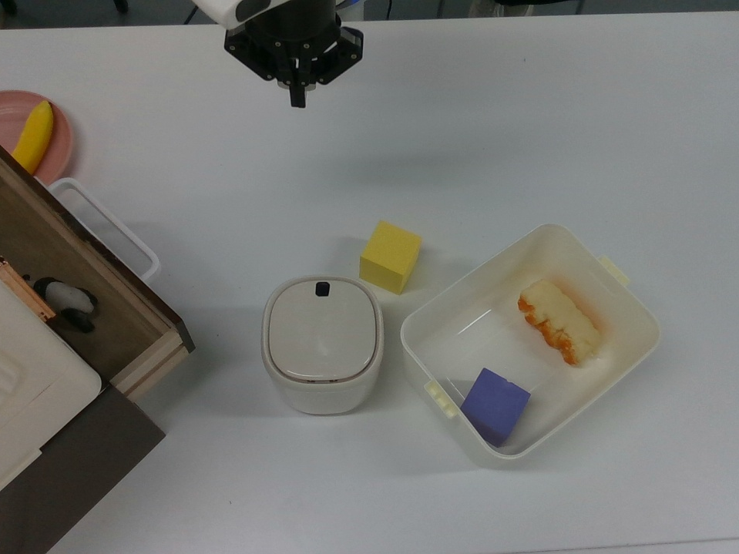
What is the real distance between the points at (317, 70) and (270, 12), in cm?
11.4
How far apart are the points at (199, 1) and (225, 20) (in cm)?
2.3
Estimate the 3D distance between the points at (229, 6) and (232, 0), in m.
0.005
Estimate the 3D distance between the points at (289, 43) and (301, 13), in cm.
6.9
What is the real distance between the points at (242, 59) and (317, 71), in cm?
7.1
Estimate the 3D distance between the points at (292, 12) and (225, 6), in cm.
7.4
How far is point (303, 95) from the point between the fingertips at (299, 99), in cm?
2.4
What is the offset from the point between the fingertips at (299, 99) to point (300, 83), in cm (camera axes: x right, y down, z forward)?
0.5, -0.4, -4.2
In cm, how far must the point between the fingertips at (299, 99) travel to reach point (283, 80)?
4.7
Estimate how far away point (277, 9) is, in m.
0.54
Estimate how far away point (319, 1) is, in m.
0.55
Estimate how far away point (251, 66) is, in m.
0.64
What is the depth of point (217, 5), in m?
0.48
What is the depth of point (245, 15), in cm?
50.2
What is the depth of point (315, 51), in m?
0.62
